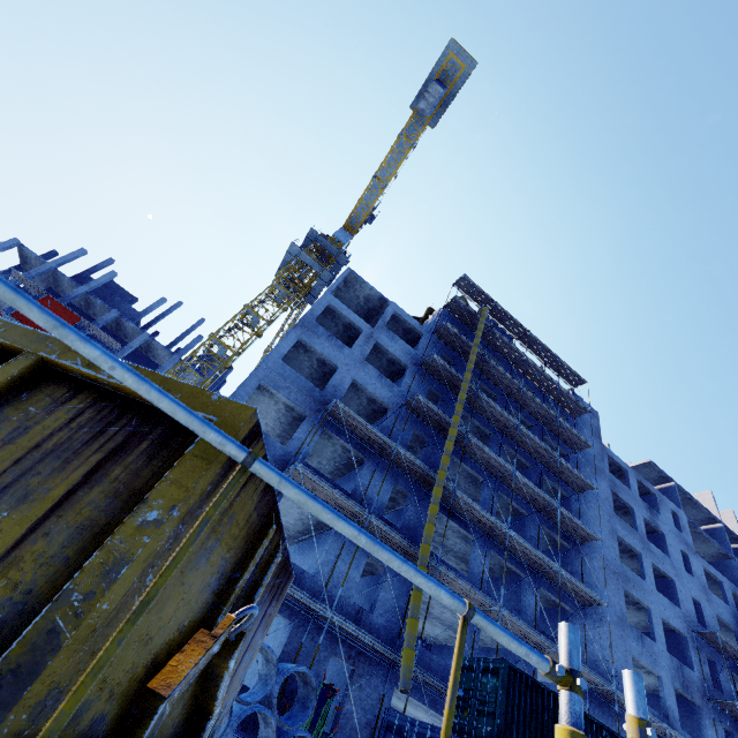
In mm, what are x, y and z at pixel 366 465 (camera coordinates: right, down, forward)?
(-153, 5105, 19562)

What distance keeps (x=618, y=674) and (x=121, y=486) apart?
3102 centimetres

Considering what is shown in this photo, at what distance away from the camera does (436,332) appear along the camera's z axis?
93.1 ft

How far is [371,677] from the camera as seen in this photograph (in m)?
14.7

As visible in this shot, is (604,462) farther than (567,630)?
Yes

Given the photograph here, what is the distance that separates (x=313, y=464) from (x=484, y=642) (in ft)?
46.3

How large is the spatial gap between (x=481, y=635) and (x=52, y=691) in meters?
25.1

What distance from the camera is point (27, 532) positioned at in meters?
1.10

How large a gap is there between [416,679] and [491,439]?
15145 millimetres

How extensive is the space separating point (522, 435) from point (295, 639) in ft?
63.6

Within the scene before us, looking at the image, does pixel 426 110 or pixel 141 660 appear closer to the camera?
pixel 141 660

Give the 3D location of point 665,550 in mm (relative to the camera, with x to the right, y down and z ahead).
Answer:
(25348, 15504, 31500)

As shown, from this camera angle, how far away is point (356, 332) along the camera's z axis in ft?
84.6

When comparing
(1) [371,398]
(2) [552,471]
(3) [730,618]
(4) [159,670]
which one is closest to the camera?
(4) [159,670]

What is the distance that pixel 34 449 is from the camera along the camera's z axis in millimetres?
1298

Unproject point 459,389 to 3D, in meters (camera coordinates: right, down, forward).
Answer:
(6.34, 1.41, 25.84)

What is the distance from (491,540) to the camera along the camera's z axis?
2128cm

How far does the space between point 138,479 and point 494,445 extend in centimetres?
2702

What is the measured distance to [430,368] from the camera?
83.9 ft

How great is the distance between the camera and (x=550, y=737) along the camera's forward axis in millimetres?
11945

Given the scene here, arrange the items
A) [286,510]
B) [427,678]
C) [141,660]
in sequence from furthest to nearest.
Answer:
[286,510] → [427,678] → [141,660]

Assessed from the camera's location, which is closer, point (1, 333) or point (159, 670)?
point (159, 670)

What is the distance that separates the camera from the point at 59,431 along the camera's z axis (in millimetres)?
1355
